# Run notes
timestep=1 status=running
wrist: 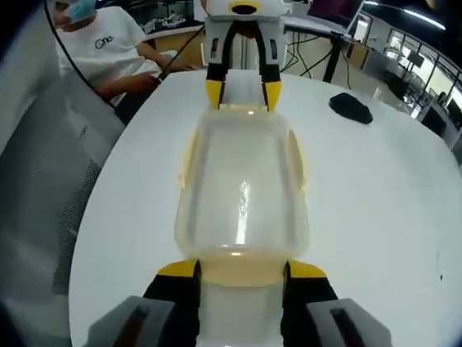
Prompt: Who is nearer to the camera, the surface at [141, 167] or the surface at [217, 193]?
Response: The surface at [217, 193].

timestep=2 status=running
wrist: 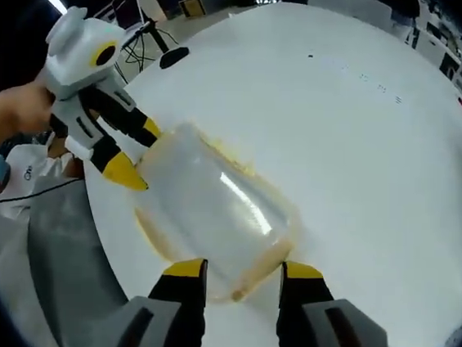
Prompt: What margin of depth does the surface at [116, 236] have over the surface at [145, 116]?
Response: Approximately 6.4 centimeters.

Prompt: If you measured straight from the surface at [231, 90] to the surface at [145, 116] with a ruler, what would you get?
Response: Approximately 17.6 centimeters.

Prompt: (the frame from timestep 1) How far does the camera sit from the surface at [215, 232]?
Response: Approximately 13.5 centimeters.

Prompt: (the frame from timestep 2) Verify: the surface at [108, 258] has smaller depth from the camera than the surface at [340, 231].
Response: Nope.

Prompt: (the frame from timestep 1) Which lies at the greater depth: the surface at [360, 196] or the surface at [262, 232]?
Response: The surface at [360, 196].

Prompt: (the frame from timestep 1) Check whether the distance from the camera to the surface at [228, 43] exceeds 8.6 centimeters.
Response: Yep.

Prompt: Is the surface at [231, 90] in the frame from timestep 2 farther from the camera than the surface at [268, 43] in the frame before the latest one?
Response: Yep.

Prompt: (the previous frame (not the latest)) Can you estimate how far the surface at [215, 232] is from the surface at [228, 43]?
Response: Approximately 21.2 centimeters.

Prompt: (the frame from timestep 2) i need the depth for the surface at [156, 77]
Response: Approximately 42.0 centimeters.

